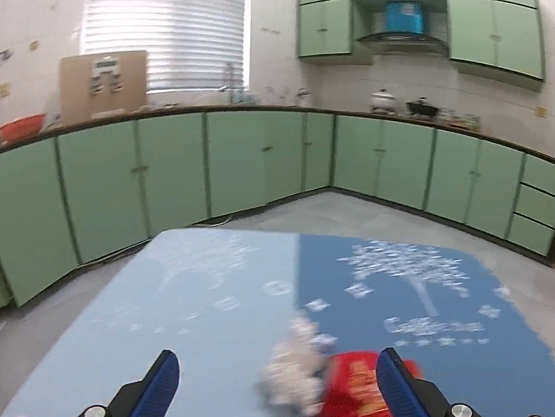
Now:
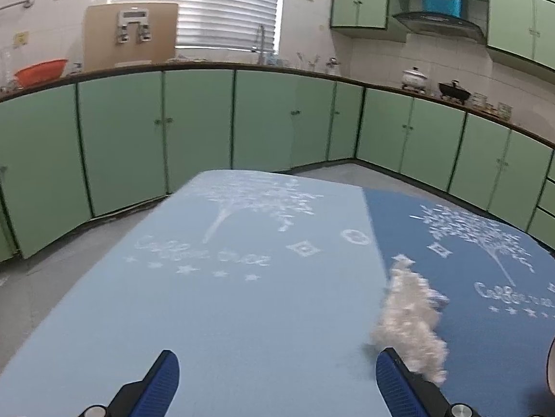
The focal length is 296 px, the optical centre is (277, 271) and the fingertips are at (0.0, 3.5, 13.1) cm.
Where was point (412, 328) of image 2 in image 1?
[280, 371]
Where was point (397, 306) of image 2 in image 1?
[278, 353]
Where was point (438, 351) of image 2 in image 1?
[306, 388]
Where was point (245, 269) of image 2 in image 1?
[179, 325]
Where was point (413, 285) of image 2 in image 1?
[295, 334]
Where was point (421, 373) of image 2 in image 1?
[291, 406]
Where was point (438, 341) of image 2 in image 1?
[308, 380]
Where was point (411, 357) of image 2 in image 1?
[278, 394]
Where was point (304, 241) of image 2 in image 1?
[230, 296]
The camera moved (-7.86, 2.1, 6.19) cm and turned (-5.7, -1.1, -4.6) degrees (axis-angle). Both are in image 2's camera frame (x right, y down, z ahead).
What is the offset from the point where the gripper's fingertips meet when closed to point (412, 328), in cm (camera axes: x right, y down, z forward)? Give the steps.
Match in image 1: (280, 371)
Lens distortion: too large to triangulate
Estimated depth: about 16.3 cm
Right of the camera: about 8.1 cm
Down from the camera: about 3.4 cm
From the fingertips = (right, down, depth) - fingertips = (8.1, 3.4, 16.3) - (0.0, 3.5, 13.1) = (8.1, -0.1, 3.2) cm
Between the fingers? no
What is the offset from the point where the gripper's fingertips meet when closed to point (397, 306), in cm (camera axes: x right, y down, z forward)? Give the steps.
Match in image 1: (278, 353)
Lens distortion: small
Corrected for the turn = (278, 353) rotated by (5.7, 1.1, 4.6) degrees = (278, 322)
Shift in x = 278 - 397 = -119 px
Pixels from centre = 278 - 277 = 1 px
Depth = (focal length * move right - pixels from centre * move ahead) / shift = (296 * (-7.86) - 1 * 6.19) / (-119) = (-2326.56 - 6.19) / (-119) = -2332.75 / (-119) = 19.6 cm
Right of the camera: about 8.5 cm
Down from the camera: about 2.5 cm
From the fingertips = (right, down, depth) - fingertips = (8.5, 2.5, 19.6) - (0.0, 3.5, 13.1) = (8.5, -1.0, 6.5) cm
Between the fingers? no
